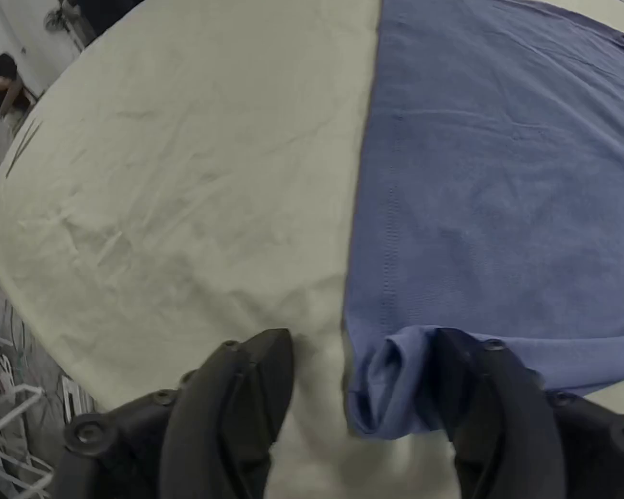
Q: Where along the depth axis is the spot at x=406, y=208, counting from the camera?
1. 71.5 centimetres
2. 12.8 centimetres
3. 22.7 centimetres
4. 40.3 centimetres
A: 2. 12.8 centimetres
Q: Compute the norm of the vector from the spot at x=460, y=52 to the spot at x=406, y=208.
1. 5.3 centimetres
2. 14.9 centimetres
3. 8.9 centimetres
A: 2. 14.9 centimetres
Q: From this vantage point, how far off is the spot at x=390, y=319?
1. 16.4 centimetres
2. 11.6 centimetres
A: 2. 11.6 centimetres
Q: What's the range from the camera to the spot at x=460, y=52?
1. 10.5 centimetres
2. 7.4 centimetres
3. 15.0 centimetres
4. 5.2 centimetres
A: 3. 15.0 centimetres
